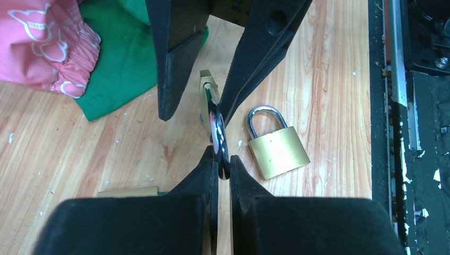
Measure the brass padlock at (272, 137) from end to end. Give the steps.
Physical span: about 7.0 cm
Endpoints: (259, 106), (287, 171)
Span in the image = sqrt((287 - 259)^2 + (171 - 106)^2) = 71 px
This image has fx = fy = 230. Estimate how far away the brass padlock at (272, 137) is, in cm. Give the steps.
Depth = focal length * physical span / span in the image = 230 * 7.0 / 71 = 22.7 cm
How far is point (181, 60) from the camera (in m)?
0.12
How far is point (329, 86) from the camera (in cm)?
25.2
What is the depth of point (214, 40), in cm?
25.8
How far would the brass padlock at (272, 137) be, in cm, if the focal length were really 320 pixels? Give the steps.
Depth = focal length * physical span / span in the image = 320 * 7.0 / 71 = 31.5 cm
